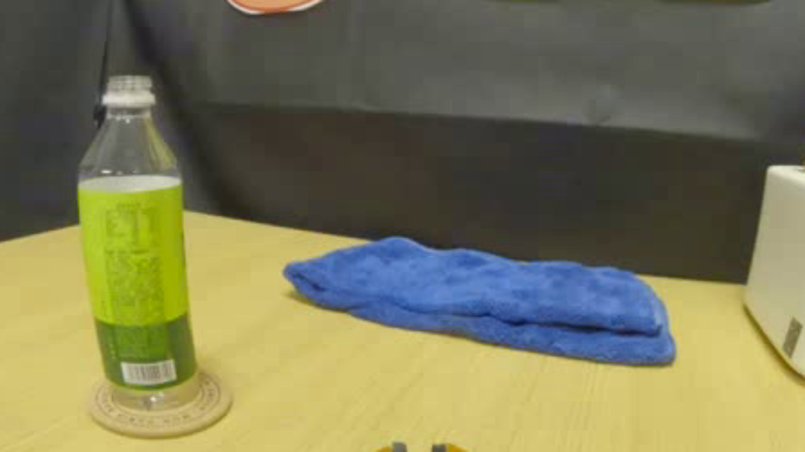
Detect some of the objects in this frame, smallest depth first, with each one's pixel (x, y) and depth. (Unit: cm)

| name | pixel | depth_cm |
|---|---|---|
| green labeled bottle | [130, 204] | 27.8 |
| round wooden coaster | [211, 400] | 32.0 |
| blue towel | [564, 308] | 46.5 |

